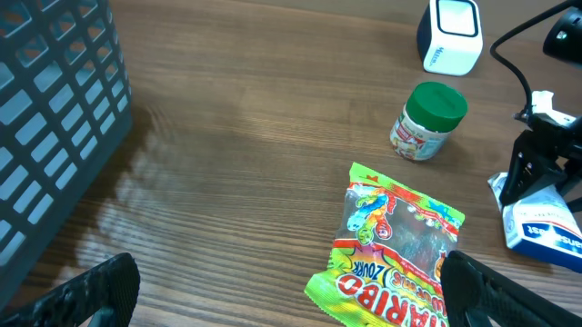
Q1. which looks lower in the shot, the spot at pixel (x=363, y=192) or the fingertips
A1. the fingertips

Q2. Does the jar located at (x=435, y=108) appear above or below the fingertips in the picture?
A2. above

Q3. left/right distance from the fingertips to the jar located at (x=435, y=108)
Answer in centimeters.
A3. 16.5 centimeters right

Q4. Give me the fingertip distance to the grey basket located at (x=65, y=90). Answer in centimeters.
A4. roughly 26.8 centimeters

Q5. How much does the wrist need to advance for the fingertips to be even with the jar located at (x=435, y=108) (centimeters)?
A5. roughly 26.2 centimeters

